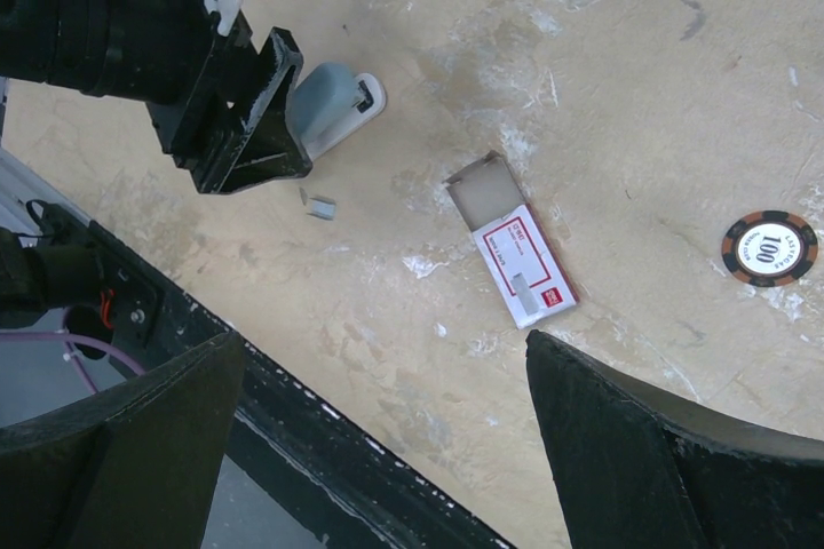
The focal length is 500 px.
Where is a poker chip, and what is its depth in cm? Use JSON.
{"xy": [769, 251], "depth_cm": 25.3}
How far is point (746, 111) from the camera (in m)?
0.252
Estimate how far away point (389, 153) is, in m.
0.350
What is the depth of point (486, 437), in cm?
34.4
